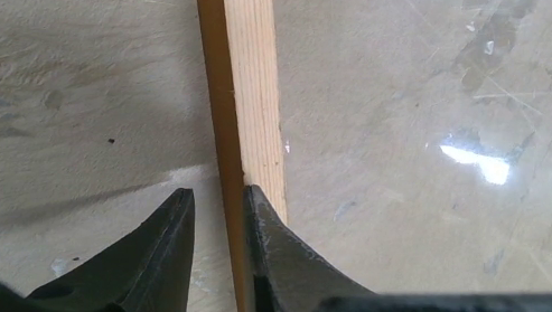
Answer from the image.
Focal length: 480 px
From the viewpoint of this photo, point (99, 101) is 14 cm away.
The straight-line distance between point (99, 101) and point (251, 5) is 5 cm.
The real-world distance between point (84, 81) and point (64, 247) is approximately 5 cm.
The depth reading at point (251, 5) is 14 cm.
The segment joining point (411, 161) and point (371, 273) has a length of 6 cm.
